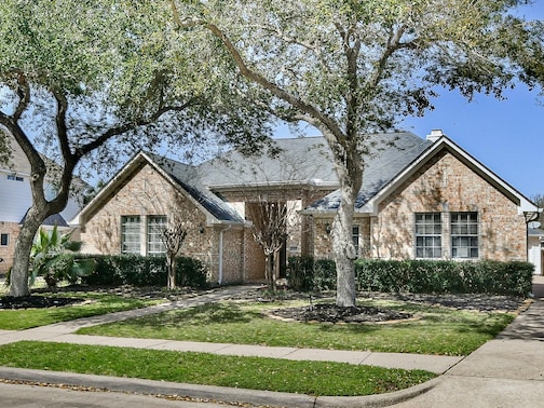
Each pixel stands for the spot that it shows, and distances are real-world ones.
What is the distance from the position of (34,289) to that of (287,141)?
12298 mm

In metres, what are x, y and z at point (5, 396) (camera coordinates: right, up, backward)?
(-3.31, -2.39, -7.56)

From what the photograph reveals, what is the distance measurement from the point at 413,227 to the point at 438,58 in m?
8.22

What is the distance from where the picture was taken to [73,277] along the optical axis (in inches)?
926

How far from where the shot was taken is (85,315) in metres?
14.8

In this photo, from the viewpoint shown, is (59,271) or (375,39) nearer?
(375,39)

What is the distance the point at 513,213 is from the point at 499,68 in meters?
7.96

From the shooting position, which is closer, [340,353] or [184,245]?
[340,353]

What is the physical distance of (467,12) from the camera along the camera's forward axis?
12720mm

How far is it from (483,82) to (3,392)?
1249 cm

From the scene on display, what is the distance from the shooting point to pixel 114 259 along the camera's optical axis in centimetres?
2387

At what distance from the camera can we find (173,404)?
282 inches

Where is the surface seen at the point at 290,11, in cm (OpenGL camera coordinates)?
(40, 403, -1265)

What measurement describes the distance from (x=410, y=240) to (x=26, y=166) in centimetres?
2150

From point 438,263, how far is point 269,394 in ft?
45.9

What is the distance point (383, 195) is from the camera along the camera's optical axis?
21888 mm

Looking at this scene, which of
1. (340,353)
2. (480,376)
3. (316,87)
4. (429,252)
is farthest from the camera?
(429,252)

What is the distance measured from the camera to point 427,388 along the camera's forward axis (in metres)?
7.32

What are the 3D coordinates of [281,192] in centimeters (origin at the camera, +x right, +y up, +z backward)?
(37, 45, -2407)

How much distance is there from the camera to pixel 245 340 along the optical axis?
10.8 metres

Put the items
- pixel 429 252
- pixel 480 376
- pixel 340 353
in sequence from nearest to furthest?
pixel 480 376 → pixel 340 353 → pixel 429 252

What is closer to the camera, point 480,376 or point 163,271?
point 480,376

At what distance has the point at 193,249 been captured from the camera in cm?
2370
